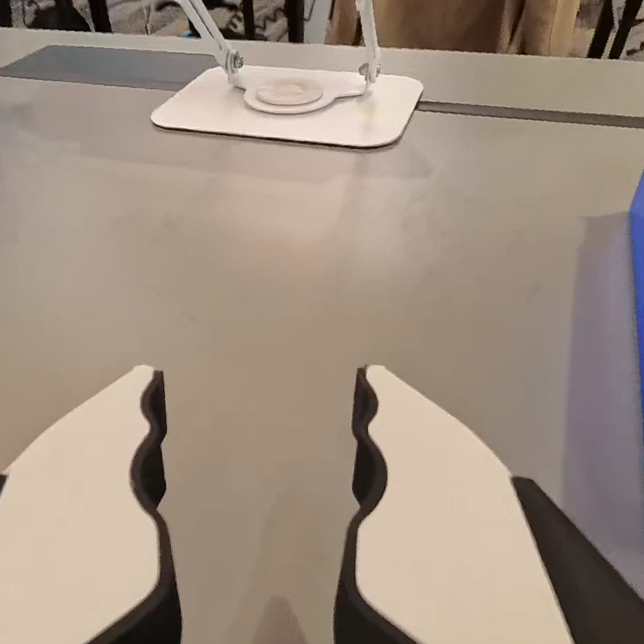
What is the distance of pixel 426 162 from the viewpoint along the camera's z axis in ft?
1.485

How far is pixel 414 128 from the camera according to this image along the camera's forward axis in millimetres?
503

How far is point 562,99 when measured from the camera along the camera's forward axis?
55.3cm

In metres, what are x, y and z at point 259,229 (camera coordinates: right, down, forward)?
(-0.045, -0.057, 0.372)

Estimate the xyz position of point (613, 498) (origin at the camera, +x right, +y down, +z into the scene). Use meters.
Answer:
(0.110, 0.071, 0.214)

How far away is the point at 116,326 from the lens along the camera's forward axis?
289 mm

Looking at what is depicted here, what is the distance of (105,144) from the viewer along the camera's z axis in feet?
1.565

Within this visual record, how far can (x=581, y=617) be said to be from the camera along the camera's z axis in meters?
0.067

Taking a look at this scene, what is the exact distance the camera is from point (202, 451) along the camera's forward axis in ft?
0.731

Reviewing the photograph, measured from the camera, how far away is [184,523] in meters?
0.195

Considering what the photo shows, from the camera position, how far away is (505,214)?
389 mm
